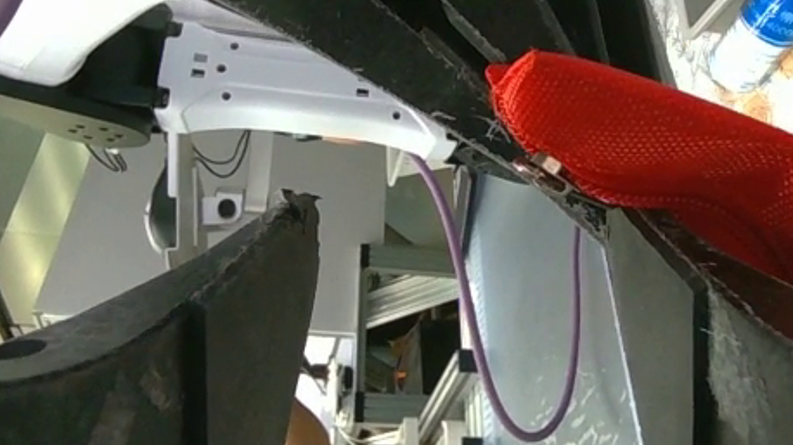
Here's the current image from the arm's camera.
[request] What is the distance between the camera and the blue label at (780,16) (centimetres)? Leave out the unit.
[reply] 37.8
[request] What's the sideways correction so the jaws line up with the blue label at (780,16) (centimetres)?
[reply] right: 15.9
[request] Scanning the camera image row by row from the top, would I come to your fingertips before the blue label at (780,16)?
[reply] no
